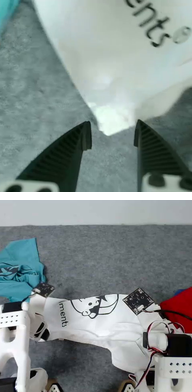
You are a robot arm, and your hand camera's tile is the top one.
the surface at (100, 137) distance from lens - 7.1 inches
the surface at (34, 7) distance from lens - 5.0 inches
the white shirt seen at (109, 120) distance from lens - 6.6 inches
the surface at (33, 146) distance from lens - 7.5 inches
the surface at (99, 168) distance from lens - 8.0 inches
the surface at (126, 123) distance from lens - 6.7 inches
